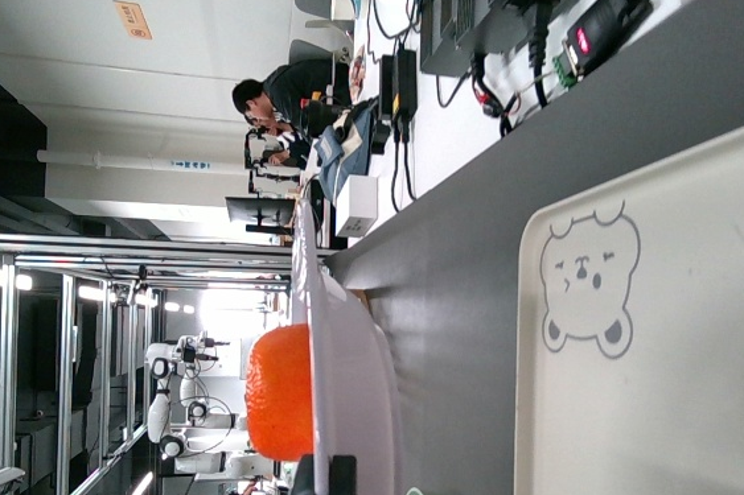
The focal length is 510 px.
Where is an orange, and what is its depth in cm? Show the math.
Location: (278, 394)
Edge pixels: (276, 328), (280, 460)
Span in the image = √((280 − 276)² + (460 − 328)²) = 132 px
True span ≈ 5.9 cm
Distance = focal length × true span ÷ span in the image = 510 × 5.9 ÷ 132 = 22.8 cm
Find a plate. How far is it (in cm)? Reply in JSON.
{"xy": [352, 376], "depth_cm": 17.8}
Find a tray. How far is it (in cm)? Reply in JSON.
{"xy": [666, 444], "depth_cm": 28.0}
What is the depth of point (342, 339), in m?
0.184
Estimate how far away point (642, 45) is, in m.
0.316
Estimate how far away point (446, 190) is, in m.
0.666
